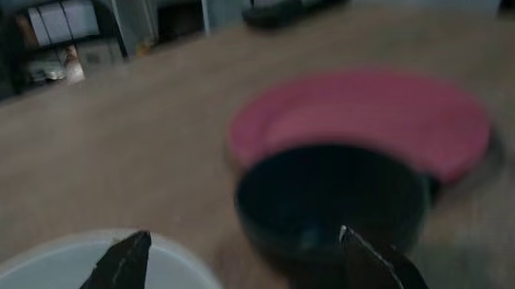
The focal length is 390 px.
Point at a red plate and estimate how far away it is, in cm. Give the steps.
Pixel: (442, 144)
Opposite edges: (240, 113), (489, 131)
Size in pixels = √((489 − 240)² + (131 − 113)²) = 250 px
Actual size ≈ 21.2 cm
Distance from the camera = focal length × actual size ÷ size in pixels = 390 × 21.2 ÷ 250 = 33.1 cm
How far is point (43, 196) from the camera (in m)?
0.361
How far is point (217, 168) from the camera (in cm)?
34.7
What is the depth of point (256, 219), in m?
0.214
